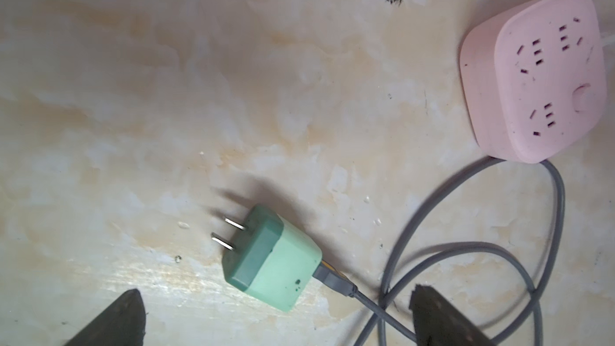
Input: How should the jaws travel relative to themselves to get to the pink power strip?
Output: right: 0.167 metres, up: 0.047 metres and forward: 0.130 metres
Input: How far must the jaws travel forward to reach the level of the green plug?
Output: about 0.055 metres
